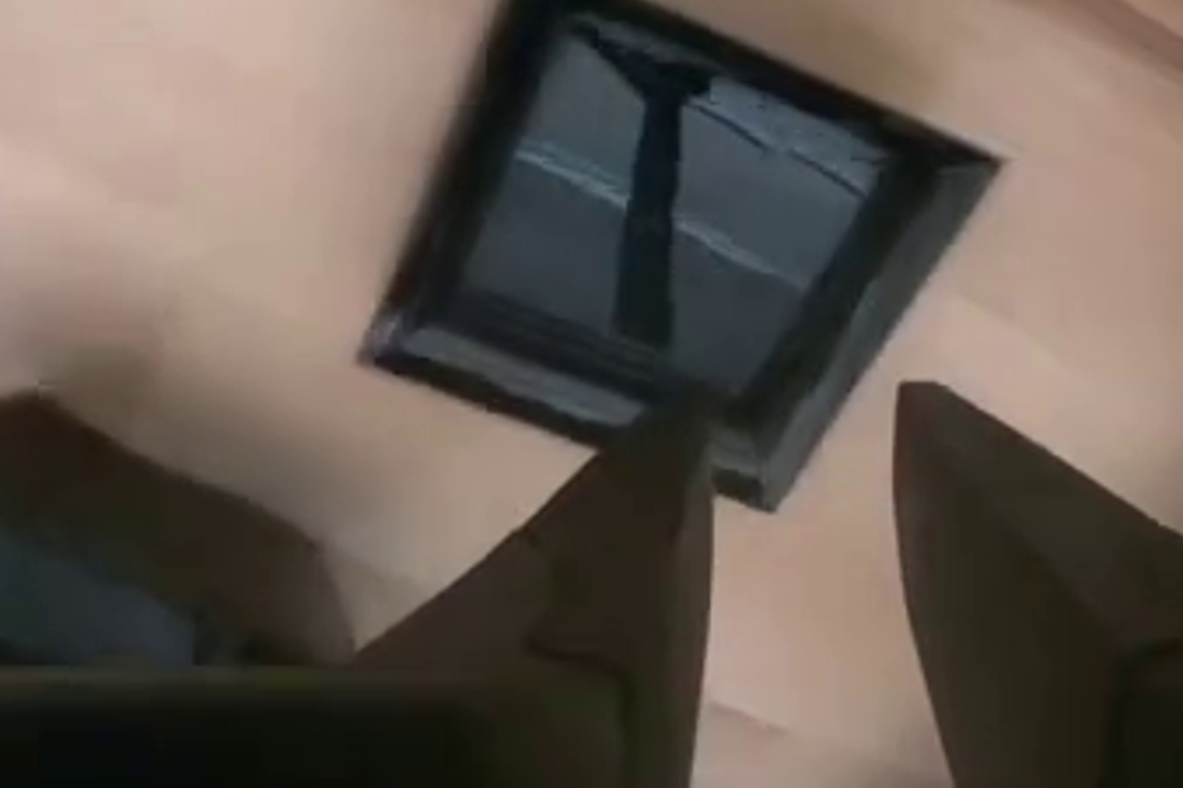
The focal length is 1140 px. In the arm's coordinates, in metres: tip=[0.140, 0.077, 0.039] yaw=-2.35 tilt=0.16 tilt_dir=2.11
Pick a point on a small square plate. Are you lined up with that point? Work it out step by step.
Small square plate: at (680, 232)
Going straight down, the gripper lands at: (798, 183)
Offset right in the image ≈ -0.016 m
Offset up in the image ≈ -0.008 m
Image right, in the arm's axes = (cos(yaw), sin(yaw)) = (cos(-2.35), sin(-2.35)) = (-0.703, -0.711)
Image up, in the arm's axes = (-sin(yaw), cos(yaw)) = (0.711, -0.703)
Move = offset right * image right + offset up * image up = -0.016 * (-0.703, -0.711) + (-0.008) * (0.711, -0.703) = (0.006, 0.017) m
New position = tip + move = (0.140, 0.077) + (0.006, 0.017) = (0.146, 0.094) m
Distance to move = sqrt(0.006^2 + 0.017^2) = 0.018 m
Lined up (within 0.02 m)? 0.018 < 0.02, so yes
